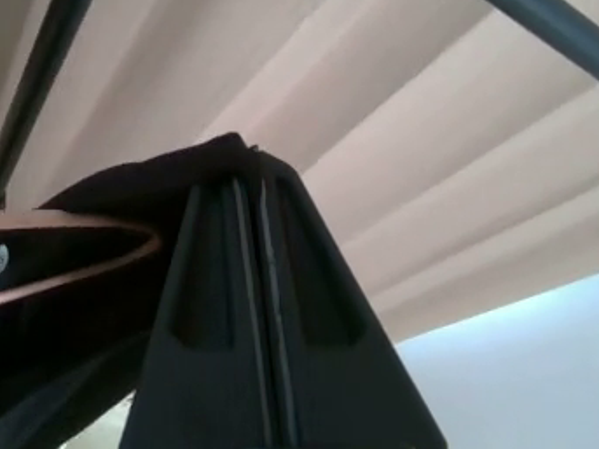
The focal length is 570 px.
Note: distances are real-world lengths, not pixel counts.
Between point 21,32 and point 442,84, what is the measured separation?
1.639 feet

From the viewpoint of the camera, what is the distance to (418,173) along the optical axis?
826 millimetres

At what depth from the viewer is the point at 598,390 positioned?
0.946 meters

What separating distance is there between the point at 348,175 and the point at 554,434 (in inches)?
20.90

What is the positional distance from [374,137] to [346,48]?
157mm

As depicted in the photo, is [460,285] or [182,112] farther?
[460,285]

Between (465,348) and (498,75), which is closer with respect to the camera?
(498,75)

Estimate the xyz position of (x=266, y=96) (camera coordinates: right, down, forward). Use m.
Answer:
(-0.044, -0.162, 0.711)

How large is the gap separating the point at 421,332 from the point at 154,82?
0.869m

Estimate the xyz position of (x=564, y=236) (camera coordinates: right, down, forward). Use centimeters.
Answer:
(39.8, 1.6, 94.4)

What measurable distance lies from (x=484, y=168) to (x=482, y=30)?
0.232m

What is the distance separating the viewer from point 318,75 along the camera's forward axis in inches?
26.84

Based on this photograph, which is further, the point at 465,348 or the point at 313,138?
the point at 465,348

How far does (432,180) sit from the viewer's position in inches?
33.00

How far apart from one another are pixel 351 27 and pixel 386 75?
0.087 m

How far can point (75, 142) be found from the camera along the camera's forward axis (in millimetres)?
785

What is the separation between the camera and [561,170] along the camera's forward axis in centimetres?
81.1

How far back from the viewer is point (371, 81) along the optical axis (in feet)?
2.267

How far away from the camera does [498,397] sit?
1061mm

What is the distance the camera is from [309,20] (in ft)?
1.995

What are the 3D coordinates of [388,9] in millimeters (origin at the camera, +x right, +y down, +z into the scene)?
(90, -224, 598)
